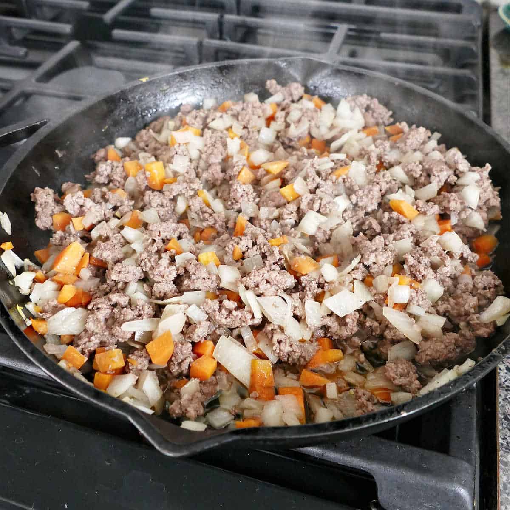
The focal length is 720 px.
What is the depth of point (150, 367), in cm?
40.0
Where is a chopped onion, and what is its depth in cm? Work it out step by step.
Position in the image: (234, 359)
Edges: (219, 339), (249, 384)
Size in the image = sqrt((249 - 219)**2 + (384 - 339)**2) = 54 px
Real size ~ 3.0 cm
Depth = focal length * real size / size in the image = 720 * 3.0 / 54 = 40.0 cm
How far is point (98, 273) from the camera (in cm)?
45.4
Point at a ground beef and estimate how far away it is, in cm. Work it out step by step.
Position in the image: (403, 375)
Edges: (388, 362), (419, 388)
Size in the image = sqrt((419 - 388)**2 + (388 - 362)**2) = 40 px
Real size ~ 2.2 cm
Depth = focal length * real size / size in the image = 720 * 2.2 / 40 = 39.6 cm
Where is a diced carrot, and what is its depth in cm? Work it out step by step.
Position in the image: (262, 379)
Edges: (259, 359), (264, 400)
Size in the image = sqrt((264 - 259)**2 + (400 - 359)**2) = 41 px
Real size ~ 2.2 cm
Depth = focal length * real size / size in the image = 720 * 2.2 / 41 = 38.6 cm
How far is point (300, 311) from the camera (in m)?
0.414
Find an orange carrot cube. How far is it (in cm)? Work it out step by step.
Position in the image: (161, 349)
Edges: (155, 363), (168, 331)
Size in the image = sqrt((168 - 155)**2 + (363 - 331)**2) = 35 px
Real size ~ 1.9 cm
Depth = focal length * real size / size in the image = 720 * 1.9 / 35 = 39.1 cm
